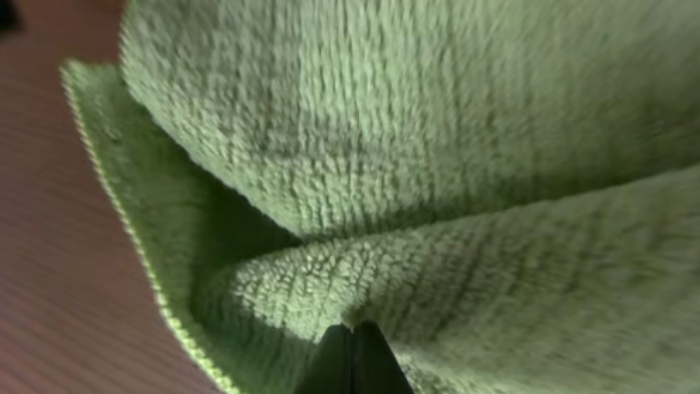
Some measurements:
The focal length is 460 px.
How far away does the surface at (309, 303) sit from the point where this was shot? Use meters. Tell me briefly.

Maybe 0.100 m.

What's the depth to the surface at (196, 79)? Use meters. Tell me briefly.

The surface at (196, 79) sits about 0.107 m away.

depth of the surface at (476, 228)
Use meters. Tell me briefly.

0.090 m from the camera.

